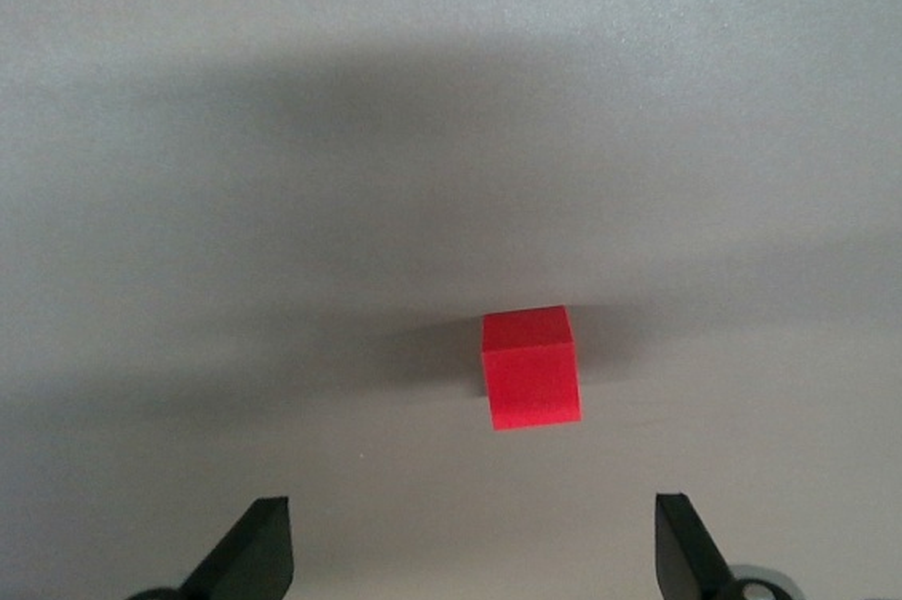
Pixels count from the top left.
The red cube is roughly 35 millimeters across.
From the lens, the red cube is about 236 millimeters away.
